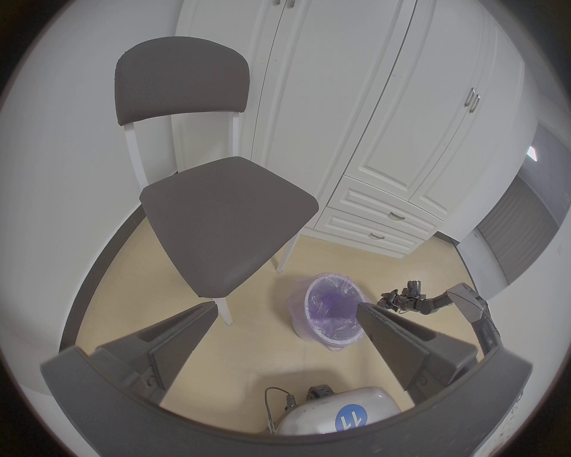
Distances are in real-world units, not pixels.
1. Tell me the distance between the point at 340,173 and the point at 154,149.
101.0 centimeters.
2. Tell me the distance between the point at 392,194 and the point at 364,186.
16.2 centimeters.
3. Tell me the distance between the point at 361,137 and the point at 278,98.
33.8 centimeters.
4. Which is further off, the point at 154,274 or the point at 278,98?
The point at 154,274.
5. Can you tell me whether the point at 340,173 or the point at 361,137 is closer to the camera?
The point at 361,137.
